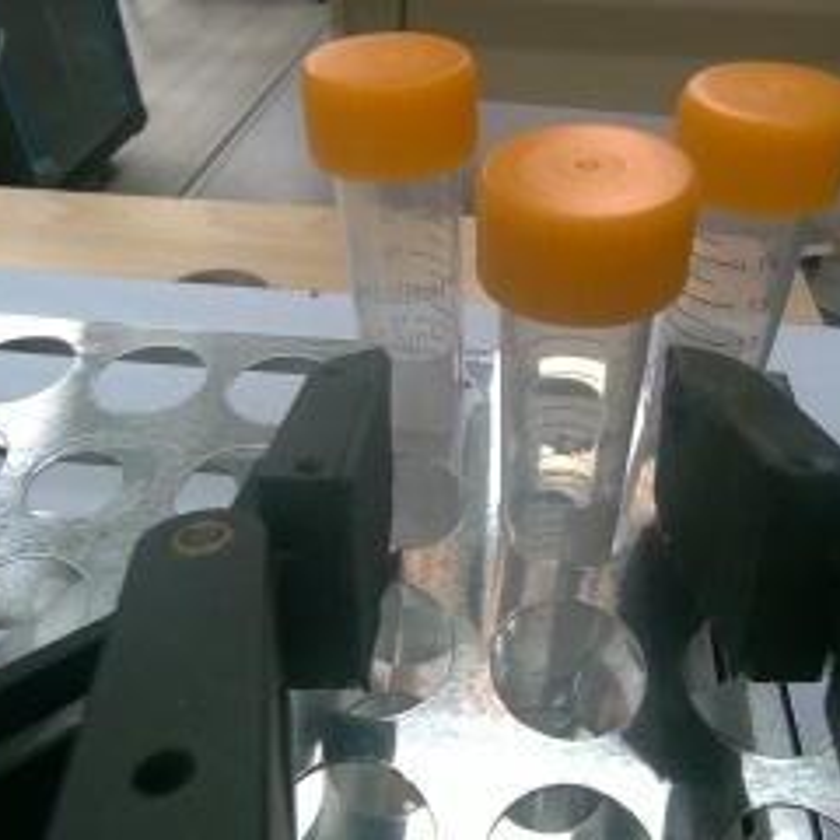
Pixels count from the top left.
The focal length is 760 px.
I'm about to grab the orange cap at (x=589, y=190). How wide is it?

Approx. 2.0 centimeters.

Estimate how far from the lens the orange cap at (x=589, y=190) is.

Approx. 6.8 centimeters.

